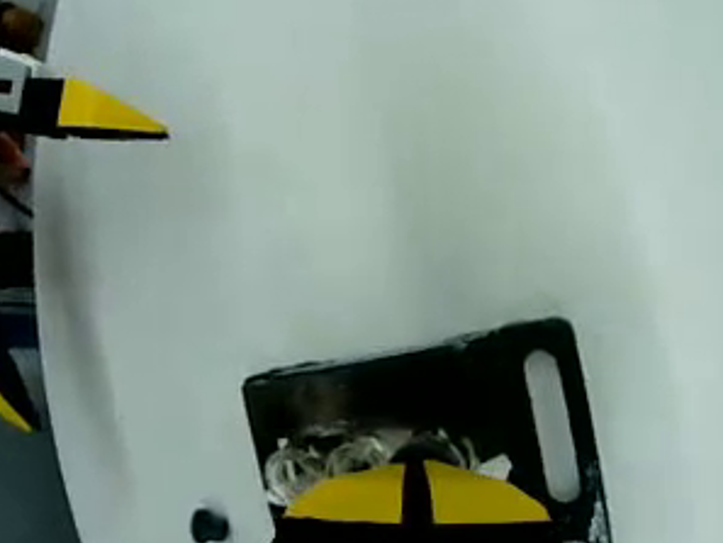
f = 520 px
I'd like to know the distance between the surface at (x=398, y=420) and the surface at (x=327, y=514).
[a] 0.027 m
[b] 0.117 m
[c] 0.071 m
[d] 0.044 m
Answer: c
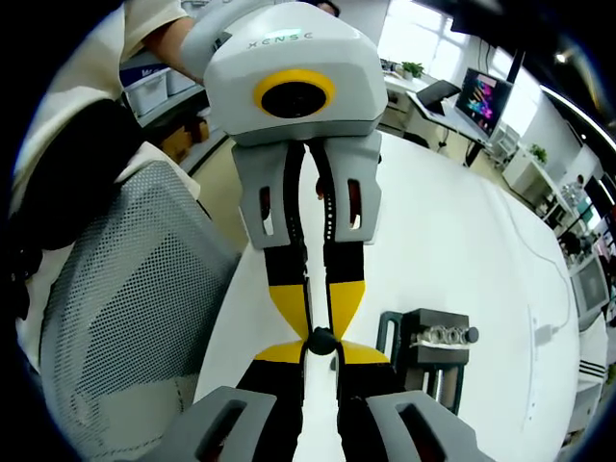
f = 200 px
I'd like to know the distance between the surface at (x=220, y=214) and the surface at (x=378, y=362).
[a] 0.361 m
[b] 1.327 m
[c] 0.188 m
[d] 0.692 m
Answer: b
